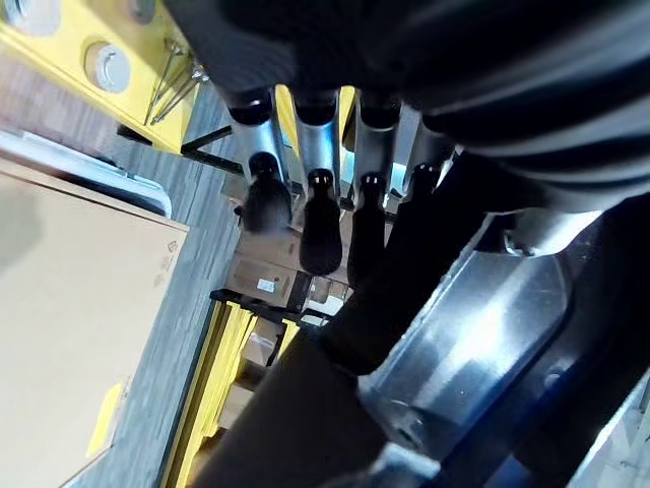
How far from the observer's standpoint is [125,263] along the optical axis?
0.41 m

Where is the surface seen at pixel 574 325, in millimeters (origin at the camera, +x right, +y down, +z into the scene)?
(100, 26, 131)

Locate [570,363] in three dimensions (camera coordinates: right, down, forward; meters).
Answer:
(0.099, 0.042, 0.133)

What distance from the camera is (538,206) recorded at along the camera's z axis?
0.243 feet

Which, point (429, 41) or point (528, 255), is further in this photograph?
point (528, 255)

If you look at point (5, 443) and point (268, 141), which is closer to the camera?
point (268, 141)

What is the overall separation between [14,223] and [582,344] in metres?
0.39

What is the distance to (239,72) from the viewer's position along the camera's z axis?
71 mm

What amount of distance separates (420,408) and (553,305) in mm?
68

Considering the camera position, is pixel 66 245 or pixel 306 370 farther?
pixel 66 245

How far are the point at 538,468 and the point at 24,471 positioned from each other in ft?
1.70

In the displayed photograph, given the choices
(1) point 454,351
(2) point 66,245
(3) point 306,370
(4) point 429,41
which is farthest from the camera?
(2) point 66,245

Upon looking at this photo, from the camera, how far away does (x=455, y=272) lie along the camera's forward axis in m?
0.09

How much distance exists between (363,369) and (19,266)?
1.112 feet

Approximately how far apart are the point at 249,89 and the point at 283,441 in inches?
3.31

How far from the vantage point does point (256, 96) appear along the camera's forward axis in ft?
0.28

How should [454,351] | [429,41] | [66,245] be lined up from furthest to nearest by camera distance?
1. [66,245]
2. [454,351]
3. [429,41]

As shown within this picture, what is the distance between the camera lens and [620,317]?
13.3 centimetres

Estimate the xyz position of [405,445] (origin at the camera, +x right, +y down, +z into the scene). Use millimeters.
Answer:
(16, 40, 70)

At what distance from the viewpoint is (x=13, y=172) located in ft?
0.80

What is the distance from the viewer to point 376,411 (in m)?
0.07

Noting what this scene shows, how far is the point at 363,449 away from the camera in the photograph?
65 mm

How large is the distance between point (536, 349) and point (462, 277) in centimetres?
5.9
